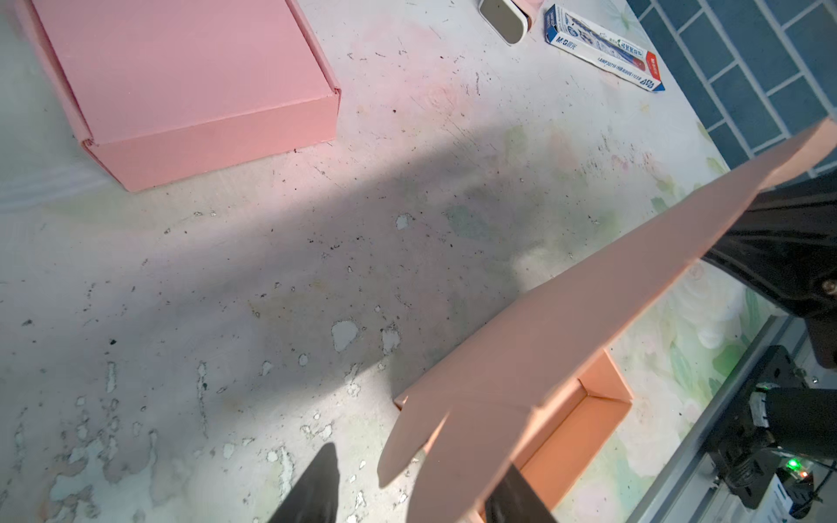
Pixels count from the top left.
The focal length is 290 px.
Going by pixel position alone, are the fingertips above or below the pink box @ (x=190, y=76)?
below

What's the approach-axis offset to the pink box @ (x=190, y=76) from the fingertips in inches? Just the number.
6.2

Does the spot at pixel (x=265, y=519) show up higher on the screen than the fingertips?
no

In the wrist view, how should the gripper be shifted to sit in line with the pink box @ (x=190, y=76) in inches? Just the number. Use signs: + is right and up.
(-5.2, 4.5)

